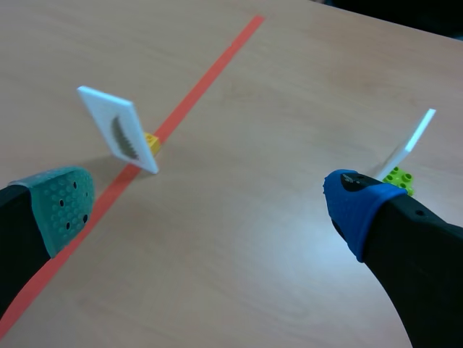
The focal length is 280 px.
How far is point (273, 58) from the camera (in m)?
0.470
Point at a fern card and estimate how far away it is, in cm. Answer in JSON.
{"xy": [113, 112], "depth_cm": 27.9}
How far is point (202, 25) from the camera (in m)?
0.515
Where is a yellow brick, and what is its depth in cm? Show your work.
Location: (156, 145)
Opposite edges: (149, 133), (157, 151)
Apparent span = √((157 − 149)² + (151 − 133)²) = 20 px
Physical span ≈ 2.5 cm
Depth = focal length × physical span / apparent span = 280 × 2.5 / 20 = 35.0 cm
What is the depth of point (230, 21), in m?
0.524
